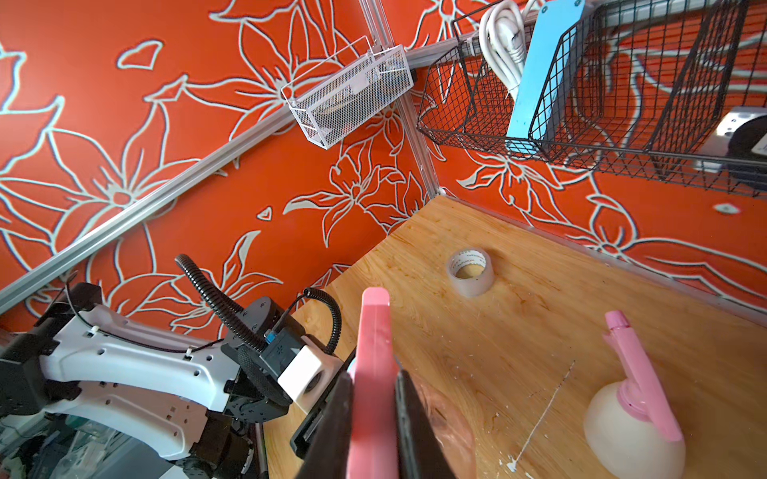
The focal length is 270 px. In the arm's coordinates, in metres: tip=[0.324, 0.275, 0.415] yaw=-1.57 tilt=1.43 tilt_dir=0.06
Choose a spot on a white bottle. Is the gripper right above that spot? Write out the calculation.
White bottle: at (630, 432)
Going straight down, the gripper lands at: (377, 386)
Gap right in the image ≈ 0.149 m
Gap up in the image ≈ 0.061 m (measured parallel to the ground, though from here the point appears below the landing spot)
Image right, in the arm's axes = (cos(yaw), sin(yaw)) = (cos(-1.57), sin(-1.57)) = (0.001, -1.000)
Image up, in the arm's axes = (-sin(yaw), cos(yaw)) = (1.000, 0.001)
Move = gap right × image right + gap up × image up = 0.149 × (0.001, -1.000) + 0.061 × (1.000, 0.001) = (0.061, -0.149) m
Target = tip + move = (0.324, 0.275) + (0.061, -0.149) = (0.385, 0.126) m
Length of the move = √(0.061² + (-0.149)²) = 0.161 m
Lined up (within 0.02 m)? 0.161 ≥ 0.02, so no
